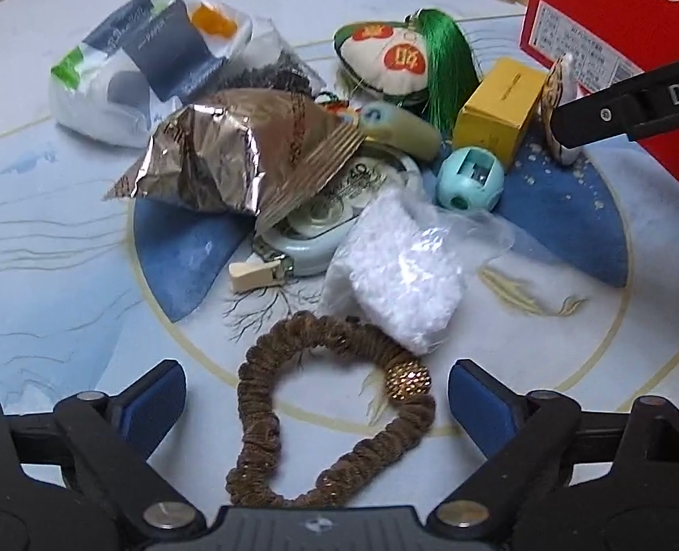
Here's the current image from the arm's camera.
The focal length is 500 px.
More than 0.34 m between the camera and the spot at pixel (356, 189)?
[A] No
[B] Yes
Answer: [A]
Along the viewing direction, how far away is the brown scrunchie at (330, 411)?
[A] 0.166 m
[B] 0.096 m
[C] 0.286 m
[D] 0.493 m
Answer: [A]
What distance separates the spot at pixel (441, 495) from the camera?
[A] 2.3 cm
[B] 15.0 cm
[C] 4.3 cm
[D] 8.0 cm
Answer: [B]
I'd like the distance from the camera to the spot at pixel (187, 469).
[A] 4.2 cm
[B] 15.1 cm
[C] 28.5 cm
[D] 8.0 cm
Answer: [B]
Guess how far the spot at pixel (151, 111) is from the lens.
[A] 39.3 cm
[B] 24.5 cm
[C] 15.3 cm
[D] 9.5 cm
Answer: [B]
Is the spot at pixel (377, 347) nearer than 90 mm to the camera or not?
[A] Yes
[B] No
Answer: [B]
